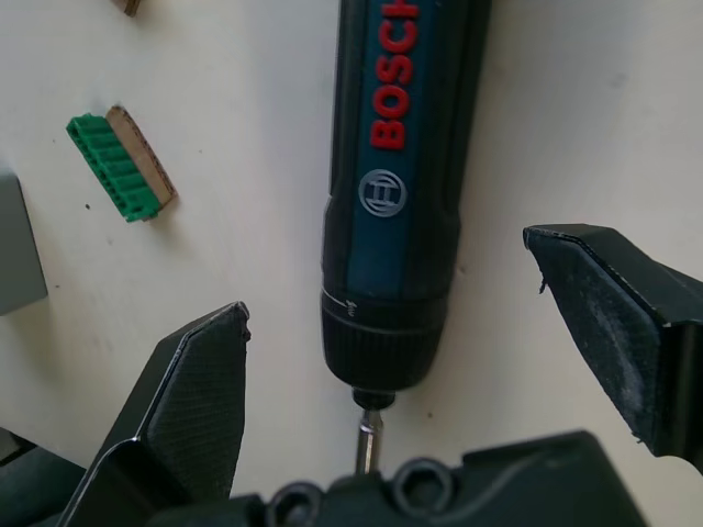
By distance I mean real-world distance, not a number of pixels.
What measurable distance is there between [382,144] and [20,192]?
20.7cm

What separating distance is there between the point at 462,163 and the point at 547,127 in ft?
0.08

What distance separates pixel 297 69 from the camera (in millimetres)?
135

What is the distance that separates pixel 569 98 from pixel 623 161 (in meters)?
0.02

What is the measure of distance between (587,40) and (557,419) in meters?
0.11

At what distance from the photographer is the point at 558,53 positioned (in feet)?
0.35

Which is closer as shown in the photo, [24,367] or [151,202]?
[151,202]

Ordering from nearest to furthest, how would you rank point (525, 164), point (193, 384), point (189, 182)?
point (193, 384) → point (525, 164) → point (189, 182)

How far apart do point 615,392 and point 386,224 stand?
6.3 cm

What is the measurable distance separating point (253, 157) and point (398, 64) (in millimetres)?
70

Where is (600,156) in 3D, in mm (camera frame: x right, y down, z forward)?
(64, -26, 109)

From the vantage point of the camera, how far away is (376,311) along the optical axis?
12.1 cm

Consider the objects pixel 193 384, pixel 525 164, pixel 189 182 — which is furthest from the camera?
pixel 189 182

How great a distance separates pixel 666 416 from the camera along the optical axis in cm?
6.3

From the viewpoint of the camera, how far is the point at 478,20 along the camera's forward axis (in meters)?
0.10

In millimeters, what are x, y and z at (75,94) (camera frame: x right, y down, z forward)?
(-115, -68, 177)

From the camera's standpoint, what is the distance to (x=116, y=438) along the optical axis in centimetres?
6.4

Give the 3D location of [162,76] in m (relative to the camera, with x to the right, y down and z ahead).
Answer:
(-0.069, -0.067, 0.156)

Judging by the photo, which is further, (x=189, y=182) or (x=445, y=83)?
(x=189, y=182)

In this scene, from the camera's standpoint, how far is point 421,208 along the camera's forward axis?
4.30 inches

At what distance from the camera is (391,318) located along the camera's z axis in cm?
12.1

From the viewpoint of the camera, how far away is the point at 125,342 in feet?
0.69

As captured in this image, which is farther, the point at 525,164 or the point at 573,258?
the point at 525,164
